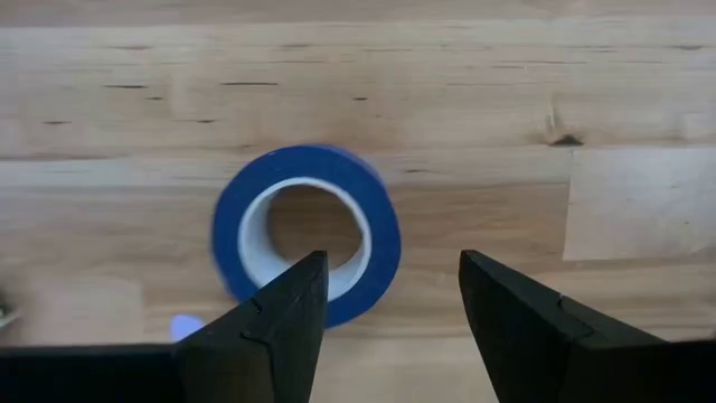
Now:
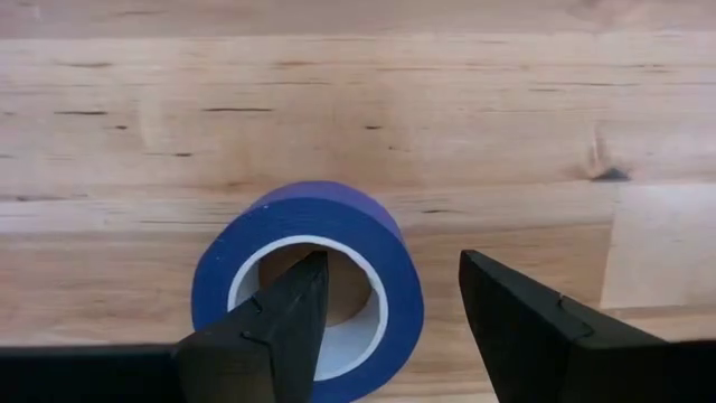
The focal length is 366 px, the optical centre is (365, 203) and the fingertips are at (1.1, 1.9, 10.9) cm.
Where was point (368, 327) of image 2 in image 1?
[353, 265]
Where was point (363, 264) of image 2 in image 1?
[350, 205]
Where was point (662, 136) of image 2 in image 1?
[610, 107]
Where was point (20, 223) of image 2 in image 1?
[73, 178]
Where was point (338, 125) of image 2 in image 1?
[332, 97]
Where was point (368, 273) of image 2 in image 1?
[355, 212]
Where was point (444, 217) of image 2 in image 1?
[423, 176]
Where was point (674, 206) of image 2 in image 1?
[623, 169]
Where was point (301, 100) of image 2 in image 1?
[302, 75]
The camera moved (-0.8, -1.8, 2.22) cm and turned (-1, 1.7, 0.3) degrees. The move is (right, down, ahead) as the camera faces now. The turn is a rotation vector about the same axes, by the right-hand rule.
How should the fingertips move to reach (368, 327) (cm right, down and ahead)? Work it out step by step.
In image 1: (353, 265)
Lens distortion: small
Without the rotation = (353, 265) rotated by (1, -1.7, -0.3) degrees = (342, 259)
Shift in y = 259 - 327 = -68 px
Pixels from centre = 259 - 203 = 56 px
Depth = (focal length * move down - pixels from centre * move ahead) / shift = (366 * (-1.8) - 56 * 2.22) / (-68) = (-658.8 - 124.32) / (-68) = -783.12 / (-68) = 11.5 cm
Right of the camera = (x - centre x) * depth / focal length = (368 - 365) * 11.5 / 366 = 0.1 cm
Down from the camera = (y - centre y) * depth / focal length = (327 - 203) * 11.5 / 366 = 3.9 cm
Offset = (right, down, depth) - fingertips = (0.1, 3.9, 11.5) - (1.1, 1.9, 10.9) = (-1.0, 2.0, 0.6) cm
Is that point where the fingertips would close? no
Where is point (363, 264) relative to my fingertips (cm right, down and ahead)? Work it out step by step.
In image 1: (350, 205)
Lens distortion: small
Without the rotation = (350, 205) rotated by (1, -1.7, -0.3) degrees = (339, 199)
Shift in y = 199 - 264 = -65 px
Pixels from centre = 199 - 203 = -4 px
Depth = (focal length * move down - pixels from centre * move ahead) / shift = (366 * (-1.8) - (-4) * 2.22) / (-65) = (-658.8 - (-8.88)) / (-65) = -649.92 / (-65) = 10.0 cm
Right of the camera = (x - centre x) * depth / focal length = (363 - 365) * 10.0 / 366 = -0.1 cm
Down from the camera = (y - centre y) * depth / focal length = (264 - 203) * 10.0 / 366 = 1.7 cm
Offset = (right, down, depth) - fingertips = (-0.1, 1.7, 10.0) - (1.1, 1.9, 10.9) = (-1.2, -0.2, -0.9) cm
Is that point where the fingertips would close? yes
